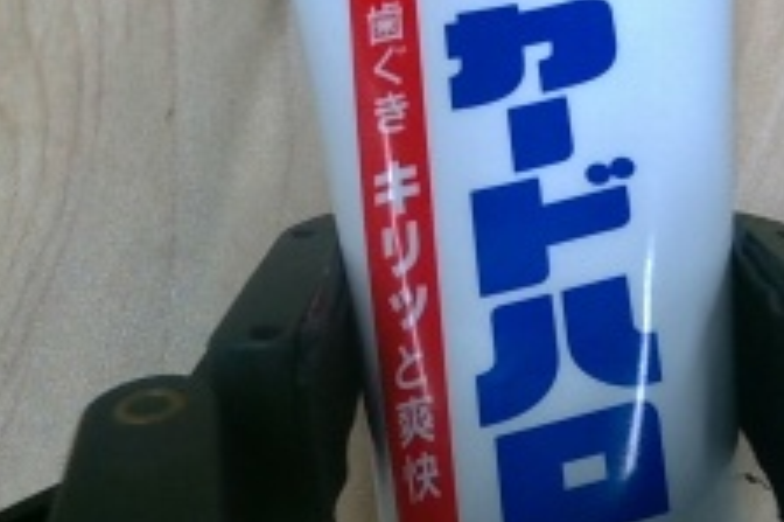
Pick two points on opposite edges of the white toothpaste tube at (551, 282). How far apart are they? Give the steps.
Actual size: about 4.1 cm
Edge pixels: (356, 285), (726, 281)
Apparent size = sqrt((726 - 356)^2 + (285 - 281)^2) = 370 px
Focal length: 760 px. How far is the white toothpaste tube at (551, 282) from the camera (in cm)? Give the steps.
Depth = focal length * actual size / apparent size = 760 * 4.1 / 370 = 8.4 cm
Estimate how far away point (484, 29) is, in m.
0.077
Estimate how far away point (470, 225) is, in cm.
7.8
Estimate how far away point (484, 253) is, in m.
0.078
